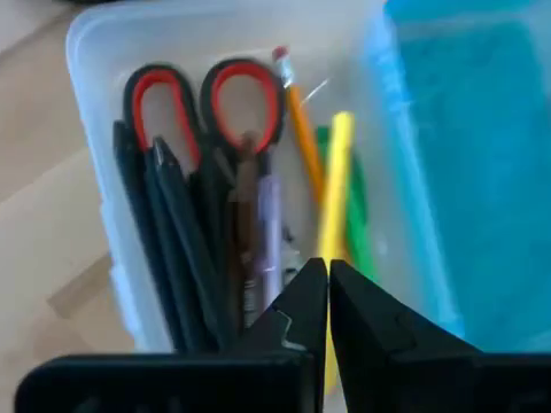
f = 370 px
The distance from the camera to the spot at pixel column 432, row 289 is 18.6 centimeters.
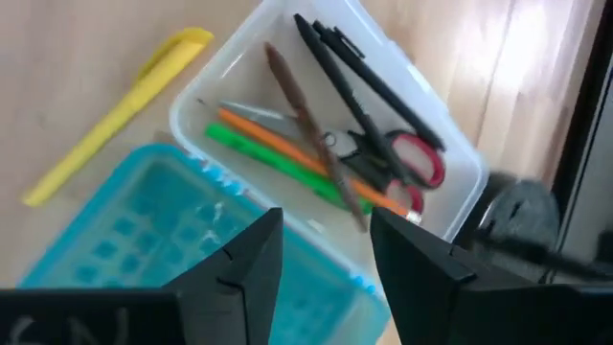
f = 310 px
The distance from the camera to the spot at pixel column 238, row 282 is 5.9 centimeters.
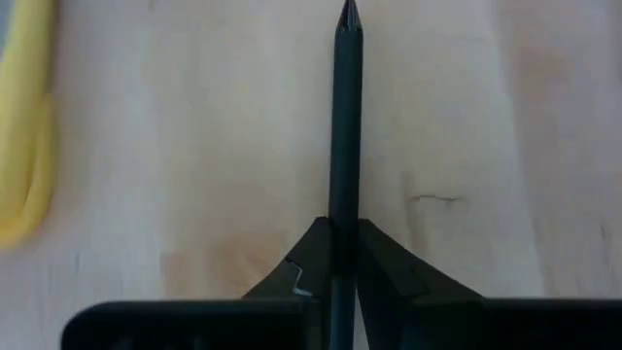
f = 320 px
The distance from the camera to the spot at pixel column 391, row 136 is 10.2 centimeters.
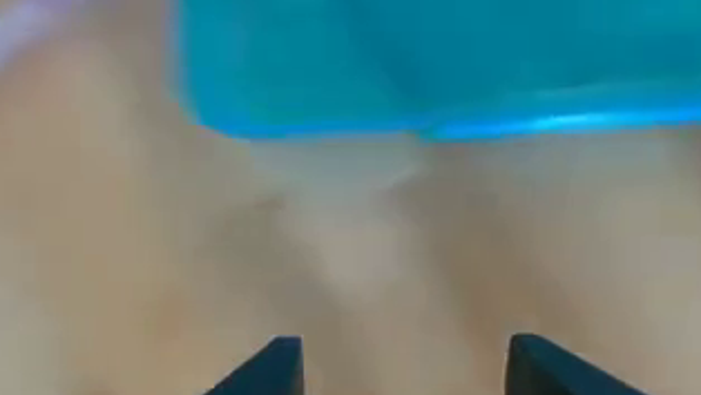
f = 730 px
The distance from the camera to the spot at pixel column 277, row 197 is 23.6 centimeters.
